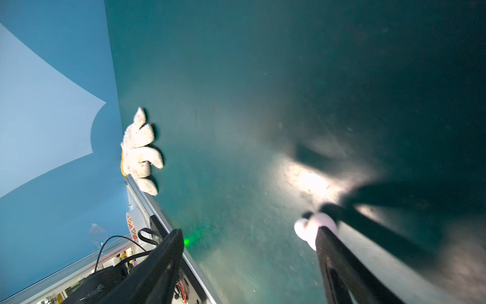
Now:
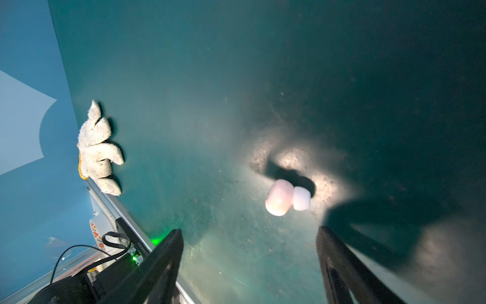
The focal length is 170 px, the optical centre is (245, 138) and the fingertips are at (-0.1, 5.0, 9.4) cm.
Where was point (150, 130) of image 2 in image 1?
[193, 141]
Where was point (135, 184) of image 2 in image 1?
[172, 187]
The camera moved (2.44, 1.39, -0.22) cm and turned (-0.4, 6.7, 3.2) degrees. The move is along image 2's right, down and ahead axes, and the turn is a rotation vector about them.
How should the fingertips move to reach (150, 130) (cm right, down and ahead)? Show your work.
Match in image 1: (193, 141)
Lens distortion: small
With the camera's turn undone = (193, 141) rotated by (0.4, -6.7, -3.2) degrees = (171, 144)
Disparity in x = 171 - 150 = 21 px
Pixels from centre = 171 - 245 = -74 px
Depth = (focal length * move right - pixels from centre * move ahead) / disparity = (170 * 2.44 - (-74) * (-0.22)) / 21 = (414.8 - 16.28) / 21 = 398.52 / 21 = 19.0 cm
Right of the camera: about -10.5 cm
Down from the camera: about -0.8 cm
Offset = (right, down, depth) - fingertips = (-10.5, -0.8, 19.0) - (-0.1, 5.0, 9.4) = (-10.4, -5.8, 9.6) cm
Between the fingers? no
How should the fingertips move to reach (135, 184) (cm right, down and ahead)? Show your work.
Match in image 1: (172, 187)
Lens distortion: small
With the camera's turn undone = (172, 187) rotated by (0.4, -6.7, -3.2) degrees = (150, 193)
Disparity in x = 150 - 135 = 15 px
Pixels from centre = 150 - 245 = -95 px
Depth = (focal length * move right - pixels from centre * move ahead) / disparity = (170 * 2.44 - (-95) * (-0.22)) / 15 = (414.8 - 20.9) / 15 = 393.9 / 15 = 26.3 cm
Right of the camera: about -16.9 cm
Down from the camera: about 6.6 cm
Offset = (right, down, depth) - fingertips = (-16.9, 6.6, 26.3) - (-0.1, 5.0, 9.4) = (-16.8, 1.6, 16.9) cm
Between the fingers? no
